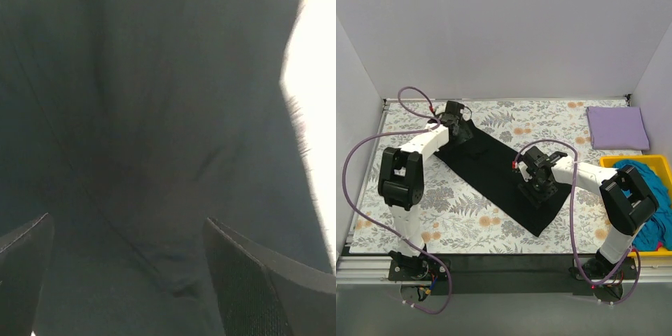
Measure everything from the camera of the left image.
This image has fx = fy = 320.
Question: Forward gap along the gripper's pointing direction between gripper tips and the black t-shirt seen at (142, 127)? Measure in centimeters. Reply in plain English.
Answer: The approach-axis offset between the TCP and the black t-shirt seen at (142, 127) is 6.5 centimeters.

